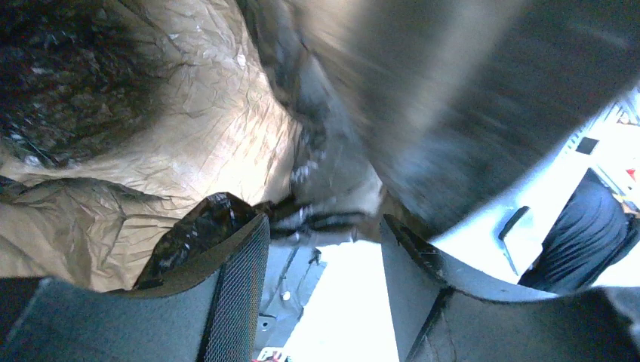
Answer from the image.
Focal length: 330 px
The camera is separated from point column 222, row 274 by 0.084 m.
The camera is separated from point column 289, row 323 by 0.411 m.
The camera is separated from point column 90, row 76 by 0.240 m.
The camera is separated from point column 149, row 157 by 0.278 m.
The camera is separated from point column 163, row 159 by 0.284 m.
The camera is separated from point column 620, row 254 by 0.790 m.
